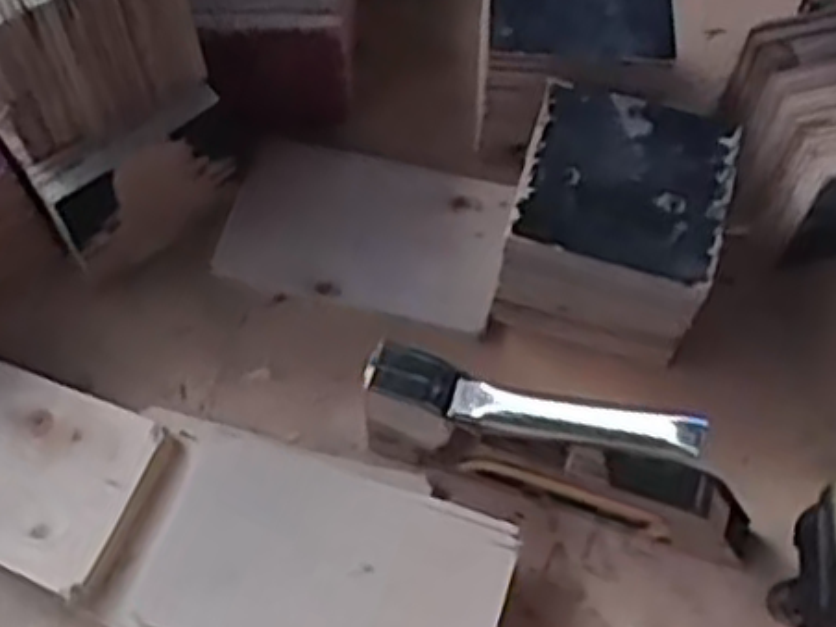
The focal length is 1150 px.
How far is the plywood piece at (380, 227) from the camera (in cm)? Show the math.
Opposite edges: (230, 208), (502, 261)
Actual span ≈ 14.1 cm
Apparent span = √((502 − 230)² + (261 − 208)²) = 277 px
Depth = focal length × actual span ÷ apparent span = 1150 × 14.1 ÷ 277 = 58.5 cm
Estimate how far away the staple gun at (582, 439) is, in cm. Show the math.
Opposite edges: (362, 392), (748, 514)
Actual span ≈ 17.1 cm
Apparent span = √((748 − 362)² + (514 − 392)²) = 405 px
Depth = focal length × actual span ÷ apparent span = 1150 × 17.1 ÷ 405 = 48.6 cm
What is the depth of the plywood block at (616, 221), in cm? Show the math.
Opposite edges: (649, 100), (589, 345)
Actual span ≈ 12.0 cm
Apparent span = √((649 − 589)² + (345 − 100)²) = 252 px
Depth = focal length × actual span ÷ apparent span = 1150 × 12.0 ÷ 252 = 54.8 cm
